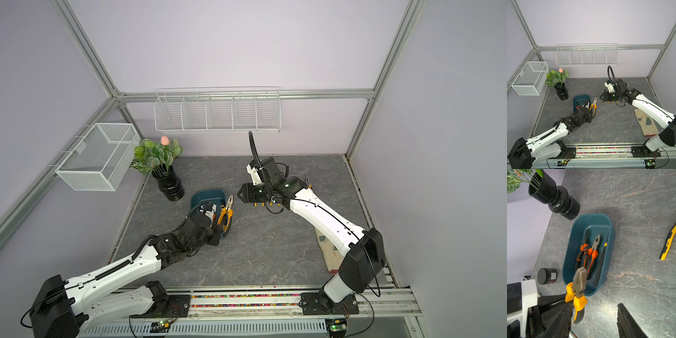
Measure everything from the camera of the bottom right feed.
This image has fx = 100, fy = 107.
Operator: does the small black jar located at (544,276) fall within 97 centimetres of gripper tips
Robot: Yes
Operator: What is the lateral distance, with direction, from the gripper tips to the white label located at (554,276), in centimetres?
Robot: 18 centimetres left
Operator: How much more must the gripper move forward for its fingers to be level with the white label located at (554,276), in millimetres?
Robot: 299 millimetres
